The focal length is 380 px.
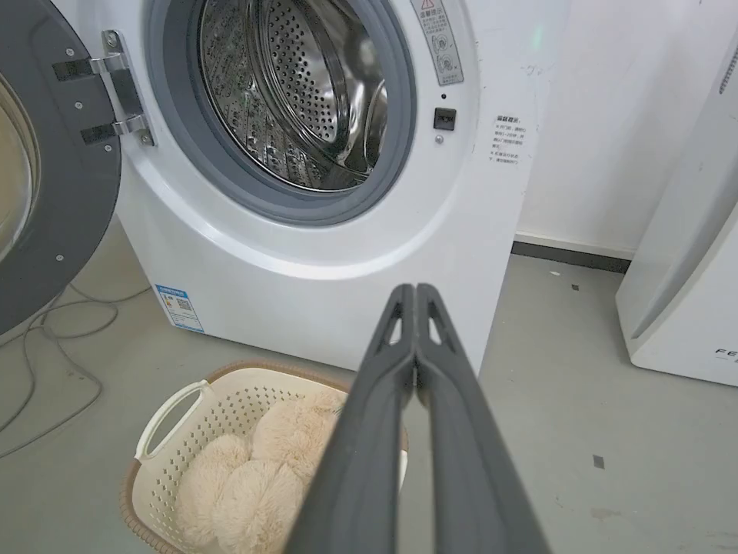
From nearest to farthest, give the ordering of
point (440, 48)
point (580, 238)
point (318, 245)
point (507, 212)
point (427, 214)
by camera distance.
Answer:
point (440, 48)
point (507, 212)
point (427, 214)
point (318, 245)
point (580, 238)

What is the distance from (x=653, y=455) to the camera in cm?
55.6

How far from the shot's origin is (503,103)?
338 millimetres

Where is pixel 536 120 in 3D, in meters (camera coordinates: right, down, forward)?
(0.157, -0.148, 0.336)

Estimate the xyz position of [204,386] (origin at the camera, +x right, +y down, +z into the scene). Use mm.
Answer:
(-219, 146, 525)

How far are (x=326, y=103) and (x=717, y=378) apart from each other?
94.0 cm

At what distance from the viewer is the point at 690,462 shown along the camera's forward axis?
1.769 feet

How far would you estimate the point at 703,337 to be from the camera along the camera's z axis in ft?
1.889

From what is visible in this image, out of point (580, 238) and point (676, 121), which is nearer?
point (676, 121)

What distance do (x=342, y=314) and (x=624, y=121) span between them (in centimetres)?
68.3

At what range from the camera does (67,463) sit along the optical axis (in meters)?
0.603

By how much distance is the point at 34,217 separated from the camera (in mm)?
455

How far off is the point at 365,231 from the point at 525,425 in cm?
42.8

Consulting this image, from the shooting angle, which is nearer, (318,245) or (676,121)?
(318,245)

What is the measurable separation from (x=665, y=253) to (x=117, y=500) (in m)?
0.948

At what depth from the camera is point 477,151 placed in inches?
14.65

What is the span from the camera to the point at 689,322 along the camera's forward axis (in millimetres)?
570

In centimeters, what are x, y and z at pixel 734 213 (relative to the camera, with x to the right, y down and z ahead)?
(50.3, -8.8, 45.5)

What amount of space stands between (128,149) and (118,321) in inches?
17.93

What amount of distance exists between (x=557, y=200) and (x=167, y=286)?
84.4 centimetres

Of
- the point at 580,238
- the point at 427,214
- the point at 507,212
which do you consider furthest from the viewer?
the point at 580,238

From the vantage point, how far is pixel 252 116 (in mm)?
673

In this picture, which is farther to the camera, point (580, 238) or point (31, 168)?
point (580, 238)
